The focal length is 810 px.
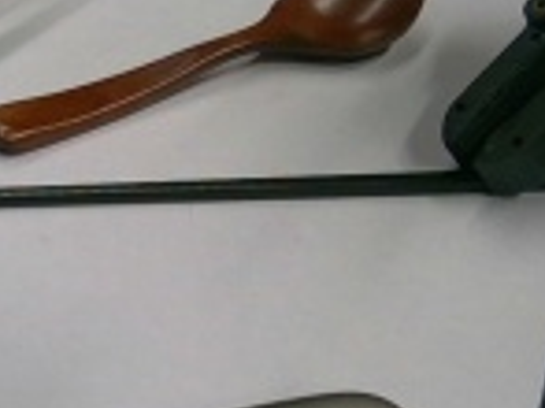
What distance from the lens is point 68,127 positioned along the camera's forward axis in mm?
232

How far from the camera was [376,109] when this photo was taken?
0.290 meters

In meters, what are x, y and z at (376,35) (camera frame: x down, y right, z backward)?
(-0.057, 0.033, -0.302)

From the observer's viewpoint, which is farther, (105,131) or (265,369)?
(105,131)

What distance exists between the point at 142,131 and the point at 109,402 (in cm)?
10.2

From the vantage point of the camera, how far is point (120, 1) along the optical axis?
305 millimetres

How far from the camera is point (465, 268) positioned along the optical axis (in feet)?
0.788

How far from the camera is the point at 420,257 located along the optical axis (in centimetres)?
23.9

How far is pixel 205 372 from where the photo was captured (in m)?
0.185

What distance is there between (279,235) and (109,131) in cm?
6.1

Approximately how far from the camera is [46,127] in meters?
0.227

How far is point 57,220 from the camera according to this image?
0.209 meters

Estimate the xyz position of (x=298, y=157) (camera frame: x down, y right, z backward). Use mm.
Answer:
(-14, 7, -259)

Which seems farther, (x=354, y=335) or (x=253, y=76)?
(x=253, y=76)

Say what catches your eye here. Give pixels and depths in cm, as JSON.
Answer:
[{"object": "thin black chopstick", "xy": [209, 191], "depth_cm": 23.2}, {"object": "brown wooden spoon", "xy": [209, 50], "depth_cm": 27.4}]

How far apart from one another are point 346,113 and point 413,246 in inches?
2.44

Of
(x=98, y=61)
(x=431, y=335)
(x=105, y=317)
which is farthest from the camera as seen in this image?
(x=98, y=61)
